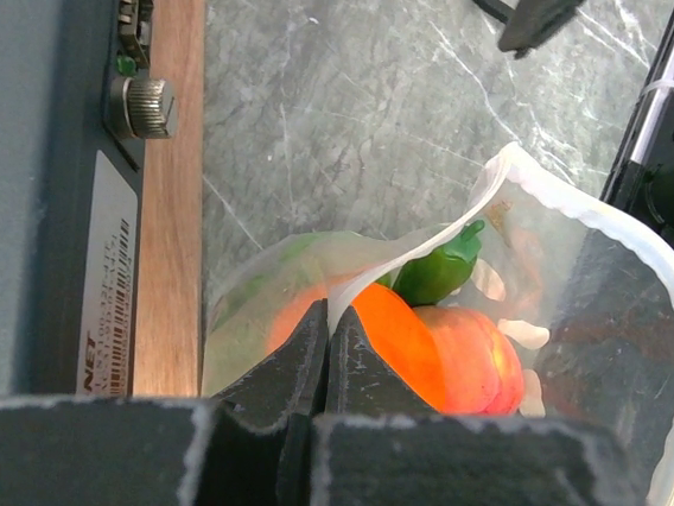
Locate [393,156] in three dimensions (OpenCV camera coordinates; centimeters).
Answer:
(4.5, -7.7, 40.7)

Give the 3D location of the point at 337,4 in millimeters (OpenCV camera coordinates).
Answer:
(1, -211, 435)

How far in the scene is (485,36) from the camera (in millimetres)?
438

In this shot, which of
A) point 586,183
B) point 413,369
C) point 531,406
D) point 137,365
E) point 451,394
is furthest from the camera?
point 586,183

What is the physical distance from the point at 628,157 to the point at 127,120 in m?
0.438

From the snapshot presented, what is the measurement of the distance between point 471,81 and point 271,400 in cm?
40.5

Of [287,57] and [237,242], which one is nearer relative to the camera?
[237,242]

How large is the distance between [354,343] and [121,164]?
56mm

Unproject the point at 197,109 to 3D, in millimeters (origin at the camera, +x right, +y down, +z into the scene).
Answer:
(-106, -109, 396)

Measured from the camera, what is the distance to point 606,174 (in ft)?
1.366

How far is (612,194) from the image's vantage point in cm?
41.2

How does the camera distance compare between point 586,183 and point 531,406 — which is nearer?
point 531,406

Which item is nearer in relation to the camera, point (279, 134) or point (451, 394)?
point (451, 394)

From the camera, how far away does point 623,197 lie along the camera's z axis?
404 mm

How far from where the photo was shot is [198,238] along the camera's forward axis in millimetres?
374

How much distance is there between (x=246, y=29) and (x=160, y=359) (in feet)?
0.887

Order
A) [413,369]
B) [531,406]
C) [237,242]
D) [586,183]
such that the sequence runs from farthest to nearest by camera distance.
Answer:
[586,183], [237,242], [531,406], [413,369]

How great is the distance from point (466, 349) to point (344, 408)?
18.7 cm

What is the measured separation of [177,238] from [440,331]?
20.8 cm

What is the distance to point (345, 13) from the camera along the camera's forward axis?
0.434 m

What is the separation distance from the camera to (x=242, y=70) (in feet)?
1.364

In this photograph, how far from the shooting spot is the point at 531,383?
0.265 metres

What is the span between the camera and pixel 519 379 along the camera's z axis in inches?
10.45
